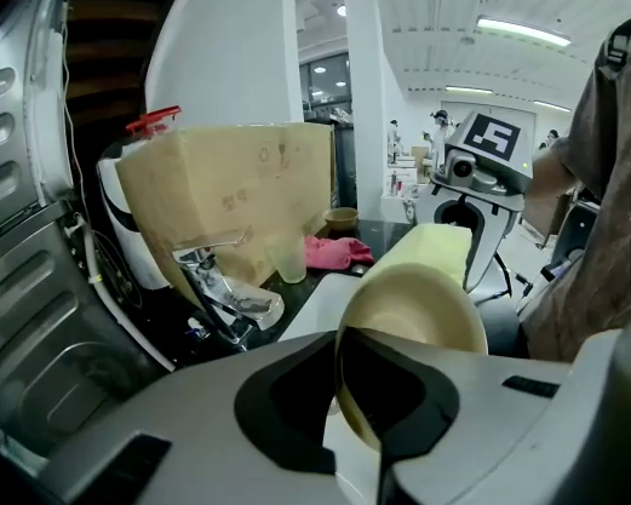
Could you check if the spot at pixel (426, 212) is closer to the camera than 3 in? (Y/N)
N

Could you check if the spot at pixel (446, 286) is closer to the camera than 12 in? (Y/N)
Y

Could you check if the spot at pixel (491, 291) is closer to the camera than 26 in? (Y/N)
Y

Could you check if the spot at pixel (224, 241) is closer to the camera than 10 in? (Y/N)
Y

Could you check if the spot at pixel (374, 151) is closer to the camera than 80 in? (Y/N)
Y

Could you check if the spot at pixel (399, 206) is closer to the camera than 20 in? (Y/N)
N

